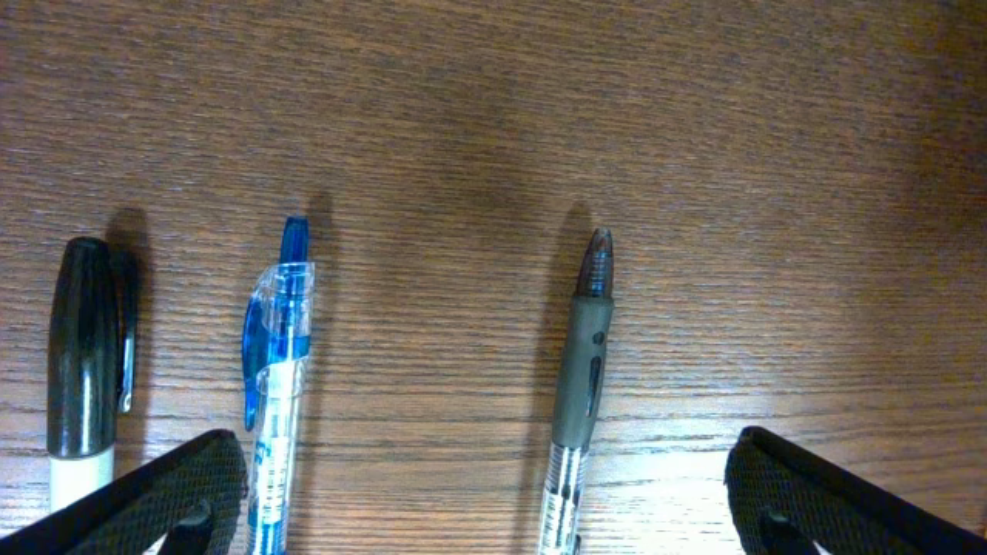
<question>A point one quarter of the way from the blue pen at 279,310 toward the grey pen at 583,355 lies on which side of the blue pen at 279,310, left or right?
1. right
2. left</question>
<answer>1</answer>
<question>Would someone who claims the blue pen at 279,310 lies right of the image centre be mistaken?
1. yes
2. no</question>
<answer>1</answer>
